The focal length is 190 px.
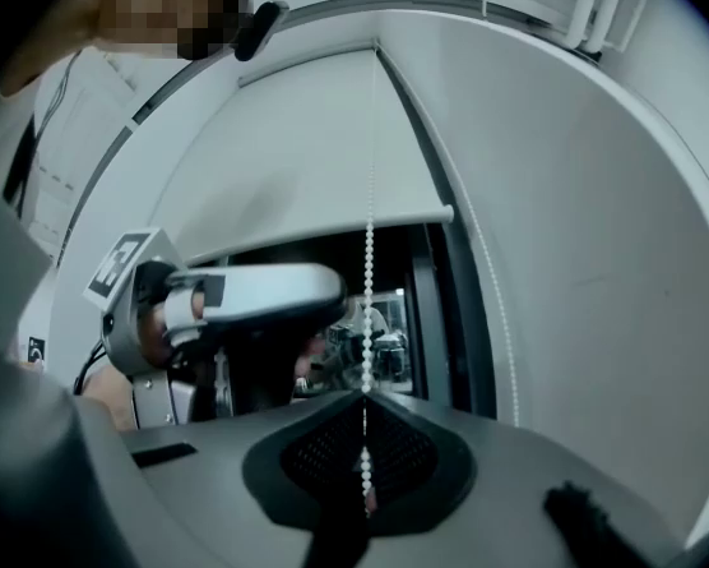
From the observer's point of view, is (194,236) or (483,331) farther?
(194,236)

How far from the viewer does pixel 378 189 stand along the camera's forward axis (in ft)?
0.878

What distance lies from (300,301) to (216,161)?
0.561m

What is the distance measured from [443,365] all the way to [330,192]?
0.304 meters

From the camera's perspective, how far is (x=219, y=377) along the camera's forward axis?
126 mm

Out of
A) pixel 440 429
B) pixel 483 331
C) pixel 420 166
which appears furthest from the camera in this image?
pixel 420 166

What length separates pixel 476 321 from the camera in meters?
0.209

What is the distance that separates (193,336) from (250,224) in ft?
0.814

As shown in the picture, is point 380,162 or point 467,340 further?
point 380,162

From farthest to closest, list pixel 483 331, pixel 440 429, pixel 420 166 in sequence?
pixel 420 166 → pixel 483 331 → pixel 440 429

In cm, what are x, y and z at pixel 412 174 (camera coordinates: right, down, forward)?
(8.7, -17.0, 26.8)

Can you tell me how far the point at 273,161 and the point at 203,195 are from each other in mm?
191

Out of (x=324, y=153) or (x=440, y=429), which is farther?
(x=324, y=153)

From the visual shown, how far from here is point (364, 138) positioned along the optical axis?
31.6 cm

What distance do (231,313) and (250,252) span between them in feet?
0.723

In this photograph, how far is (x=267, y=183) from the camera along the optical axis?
323mm

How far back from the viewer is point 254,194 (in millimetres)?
319

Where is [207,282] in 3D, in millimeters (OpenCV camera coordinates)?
(-90, -2, 103)

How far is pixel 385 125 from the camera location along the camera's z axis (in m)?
0.322

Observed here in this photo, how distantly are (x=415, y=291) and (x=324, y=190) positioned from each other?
21.0 cm

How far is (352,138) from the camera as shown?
321 mm

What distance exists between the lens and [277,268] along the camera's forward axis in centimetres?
11.6

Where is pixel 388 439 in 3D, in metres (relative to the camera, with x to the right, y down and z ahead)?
(0.016, 0.077, 0.077)
